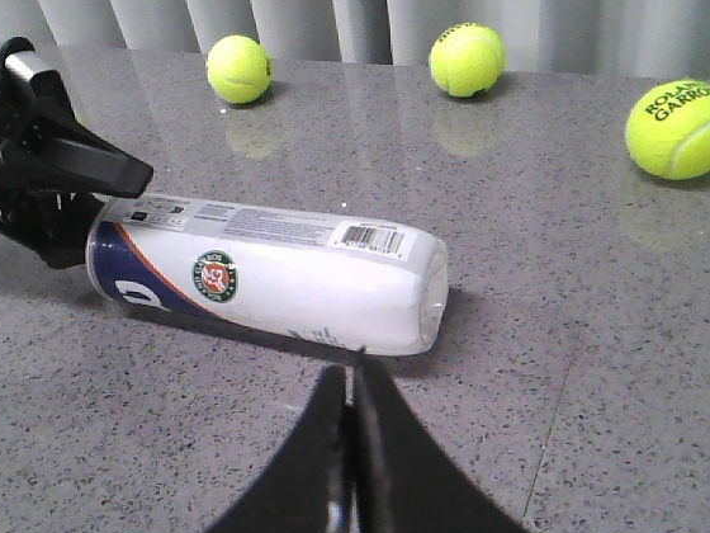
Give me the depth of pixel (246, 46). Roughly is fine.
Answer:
61 centimeters
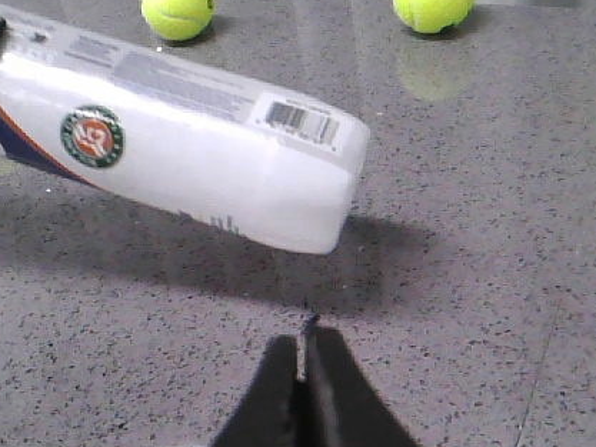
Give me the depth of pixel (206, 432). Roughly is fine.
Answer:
32 centimeters
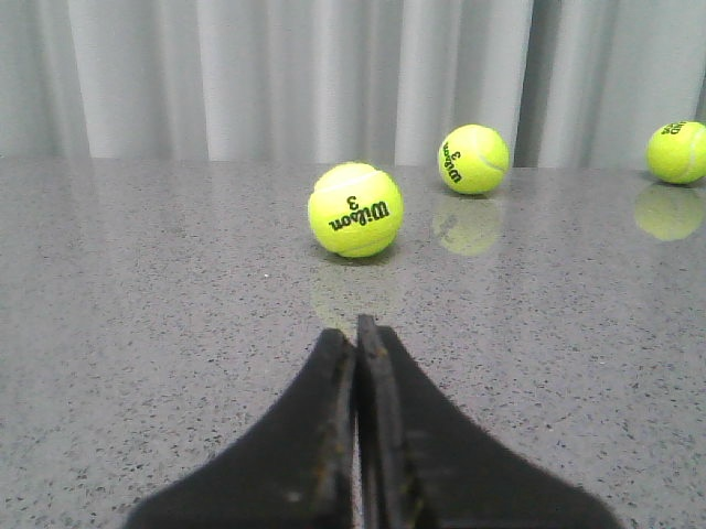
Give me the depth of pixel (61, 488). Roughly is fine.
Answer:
21 centimeters
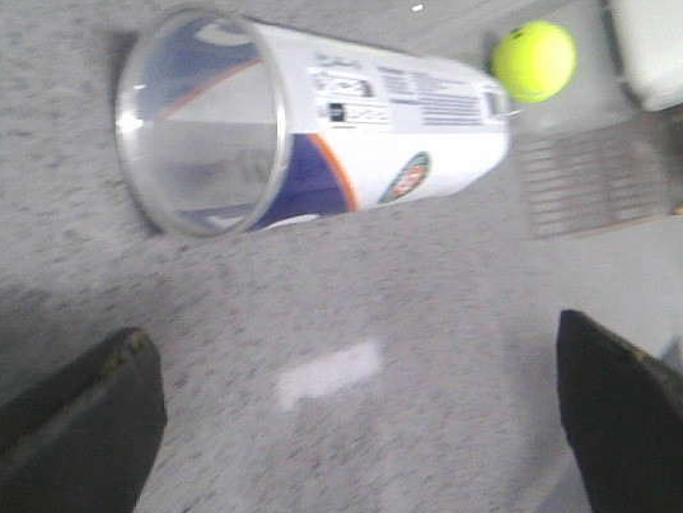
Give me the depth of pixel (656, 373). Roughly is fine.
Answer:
8 centimeters
